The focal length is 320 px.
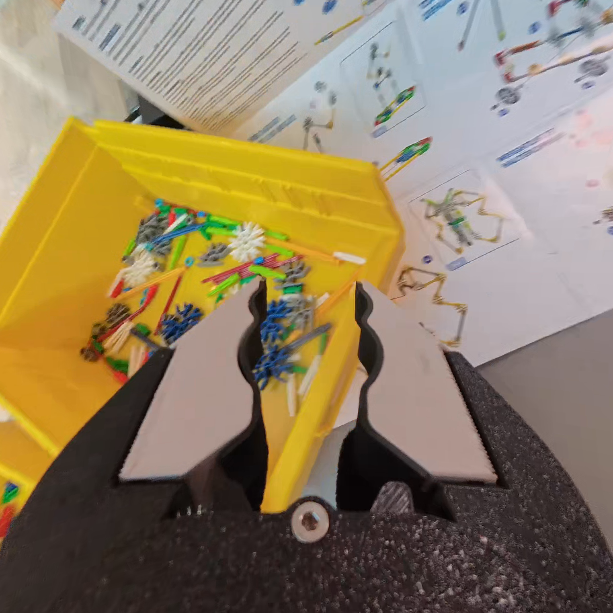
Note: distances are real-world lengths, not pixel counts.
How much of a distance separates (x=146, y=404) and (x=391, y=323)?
73 mm

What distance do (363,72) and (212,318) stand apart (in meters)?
0.277

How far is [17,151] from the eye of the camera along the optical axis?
1.923 m

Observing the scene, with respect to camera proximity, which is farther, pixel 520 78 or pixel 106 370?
pixel 106 370

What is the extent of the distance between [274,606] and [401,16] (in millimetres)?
350

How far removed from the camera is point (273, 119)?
1.006 ft

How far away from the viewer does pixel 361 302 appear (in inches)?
4.92

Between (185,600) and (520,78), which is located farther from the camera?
(520,78)

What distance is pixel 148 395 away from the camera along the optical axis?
3.14 inches

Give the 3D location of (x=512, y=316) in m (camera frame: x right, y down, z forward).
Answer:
(0.143, 0.007, 0.219)

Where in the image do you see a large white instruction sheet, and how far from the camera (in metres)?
(556, 140), 0.240 metres

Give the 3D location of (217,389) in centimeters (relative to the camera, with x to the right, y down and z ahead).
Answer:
(-2.2, 2.1, 8.1)

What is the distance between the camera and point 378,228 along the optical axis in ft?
0.711

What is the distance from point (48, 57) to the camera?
2097 mm

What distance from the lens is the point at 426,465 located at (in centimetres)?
6.3

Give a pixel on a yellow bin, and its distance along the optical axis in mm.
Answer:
[34,273], 294 mm

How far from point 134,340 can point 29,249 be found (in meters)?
0.113

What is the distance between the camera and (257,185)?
24.0cm

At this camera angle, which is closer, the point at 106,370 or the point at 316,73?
the point at 316,73
